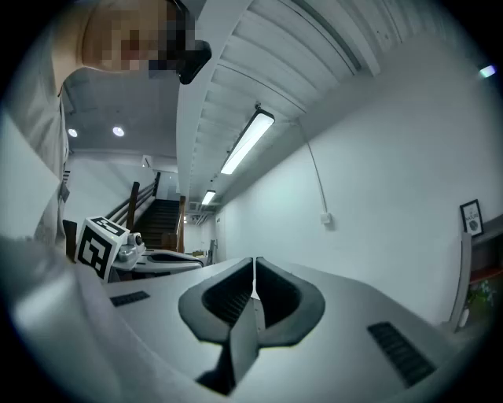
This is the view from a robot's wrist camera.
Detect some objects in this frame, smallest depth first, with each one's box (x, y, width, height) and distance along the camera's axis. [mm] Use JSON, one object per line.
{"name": "white wall socket", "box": [321, 213, 11, 12], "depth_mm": 942}
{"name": "tube ceiling light", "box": [221, 107, 54, 68], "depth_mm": 976}
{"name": "tube ceiling light", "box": [202, 190, 13, 15], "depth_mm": 2817}
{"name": "dark wooden staircase", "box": [133, 199, 47, 50], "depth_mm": 3400}

